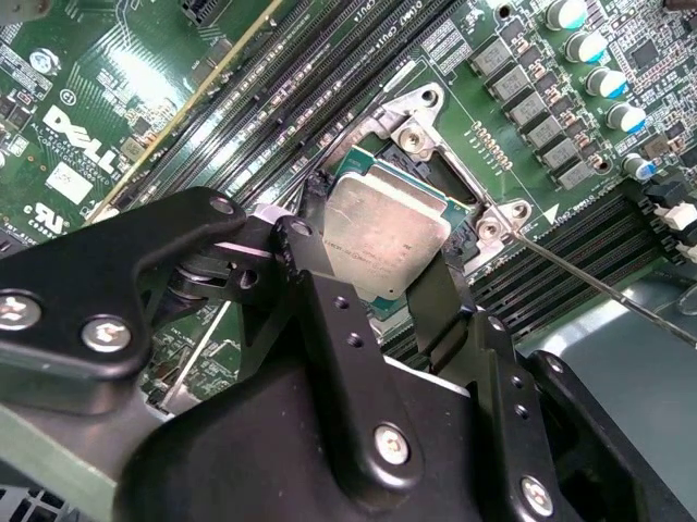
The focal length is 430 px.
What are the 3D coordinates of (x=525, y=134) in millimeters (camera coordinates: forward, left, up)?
(147, -61, 43)

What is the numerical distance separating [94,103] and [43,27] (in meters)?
0.02

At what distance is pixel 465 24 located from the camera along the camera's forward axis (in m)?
0.13

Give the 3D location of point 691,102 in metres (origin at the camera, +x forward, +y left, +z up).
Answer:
(0.143, -0.116, 0.053)

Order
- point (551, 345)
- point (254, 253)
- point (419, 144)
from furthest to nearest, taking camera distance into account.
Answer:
point (551, 345)
point (419, 144)
point (254, 253)

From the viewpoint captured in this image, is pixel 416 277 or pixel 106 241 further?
pixel 416 277

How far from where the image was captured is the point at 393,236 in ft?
0.46

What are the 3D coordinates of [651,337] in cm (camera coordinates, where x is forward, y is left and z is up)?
(16.8, -12.0, -3.1)

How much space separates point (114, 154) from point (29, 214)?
4.6 cm

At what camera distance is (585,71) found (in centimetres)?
13.8

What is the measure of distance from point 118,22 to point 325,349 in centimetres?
12.4

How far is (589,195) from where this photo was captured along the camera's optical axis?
0.16 meters

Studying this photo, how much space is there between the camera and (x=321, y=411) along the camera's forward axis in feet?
0.23

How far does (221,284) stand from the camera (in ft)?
0.36

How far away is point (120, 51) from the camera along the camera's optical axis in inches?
5.32

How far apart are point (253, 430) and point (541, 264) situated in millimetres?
147

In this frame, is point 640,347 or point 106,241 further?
point 640,347

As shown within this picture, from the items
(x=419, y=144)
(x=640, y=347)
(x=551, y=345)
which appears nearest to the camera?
(x=419, y=144)

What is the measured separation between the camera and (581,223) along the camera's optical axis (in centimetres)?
16.4

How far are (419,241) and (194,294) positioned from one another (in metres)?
0.07

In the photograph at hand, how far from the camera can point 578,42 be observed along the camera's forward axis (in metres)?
0.13

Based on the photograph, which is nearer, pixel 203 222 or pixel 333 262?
pixel 203 222

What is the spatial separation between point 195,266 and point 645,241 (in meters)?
0.17
